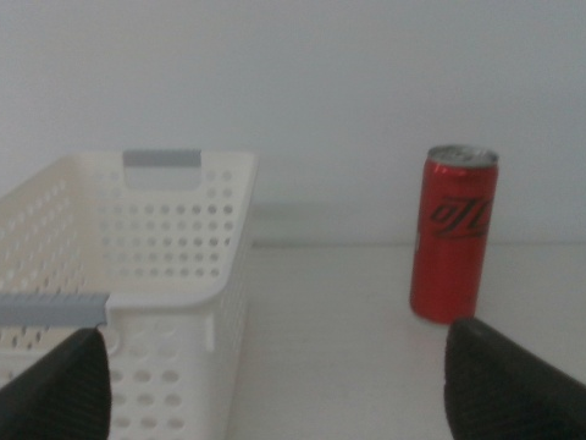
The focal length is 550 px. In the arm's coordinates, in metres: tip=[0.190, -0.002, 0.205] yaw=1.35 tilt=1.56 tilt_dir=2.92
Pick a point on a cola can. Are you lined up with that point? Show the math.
Cola can: pixel (455, 235)
Where the gripper would land if lowered straight down: below the image
Gap right in the image ≈ 0.154 m
Gap up in the image ≈ 0.302 m
Image right, in the arm's axes = (cos(yaw), sin(yaw)) = (cos(1.35), sin(1.35)) = (0.219, 0.976)
Image up, in the arm's axes = (-sin(yaw), cos(yaw)) = (-0.976, 0.219)
Move = gap right × image right + gap up × image up = 0.154 × (0.219, 0.976) + 0.302 × (-0.976, 0.219) = (-0.261, 0.216) m
Target = tip + move = (0.190, -0.002) + (-0.261, 0.216) = (-0.071, 0.214) m
Distance to move = √((-0.261)² + 0.216²) = 0.339 m
Lined up (within 0.02 m)? 0.339 ≥ 0.02, so no
